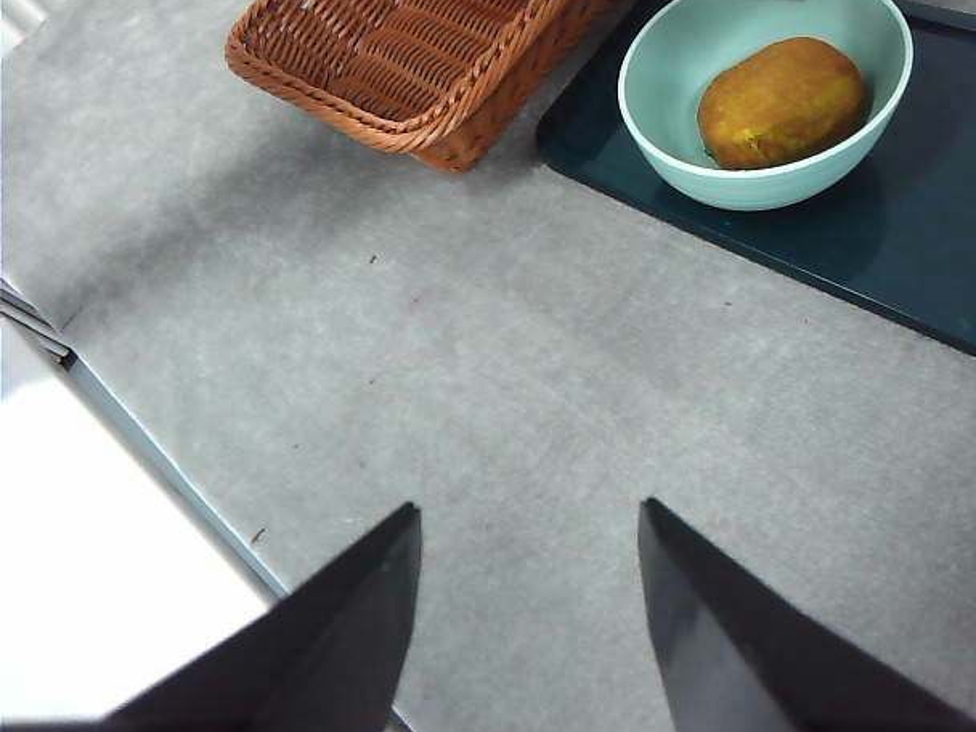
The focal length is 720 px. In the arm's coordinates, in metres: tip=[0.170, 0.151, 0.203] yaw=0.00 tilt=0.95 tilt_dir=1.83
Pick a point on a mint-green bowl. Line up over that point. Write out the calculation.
Mint-green bowl: pixel (711, 28)
Going straight down, the gripper lands at: (688, 666)
Gap right in the image ~ 0.049 m
Gap up in the image ~ 0.279 m
Image right, in the arm's axes = (cos(yaw), sin(yaw)) = (cos(0.00), sin(0.00)) = (1.000, 0.000)
Image up, in the arm's axes = (-sin(yaw), cos(yaw)) = (0.000, 1.000)
Move = gap right * image right + gap up * image up = 0.049 * (1.000, 0.000) + 0.279 * (0.000, 1.000) = (0.049, 0.279) m
New position = tip + move = (0.170, 0.151) + (0.049, 0.279) = (0.219, 0.430) m
Distance to move = sqrt(0.049**2 + 0.279**2) = 0.283 m
Lined up before the move (within 0.02 m)? 0.283 >= 0.02, so no
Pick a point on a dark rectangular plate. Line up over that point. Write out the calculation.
Dark rectangular plate: pixel (915, 239)
Going straight down, the gripper lands at: (688, 666)
Gap right in the image ~ 0.116 m
Gap up in the image ~ 0.166 m
Image right, in the arm's axes = (cos(yaw), sin(yaw)) = (cos(0.00), sin(0.00)) = (1.000, 0.000)
Image up, in the arm's axes = (-sin(yaw), cos(yaw)) = (0.000, 1.000)
Move = gap right * image right + gap up * image up = 0.116 * (1.000, 0.000) + 0.166 * (0.000, 1.000) = (0.116, 0.166) m
New position = tip + move = (0.170, 0.151) + (0.116, 0.166) = (0.286, 0.317) m
Distance to move = sqrt(0.116**2 + 0.166**2) = 0.203 m
Lined up before the move (within 0.02 m)? 0.203 >= 0.02, so no
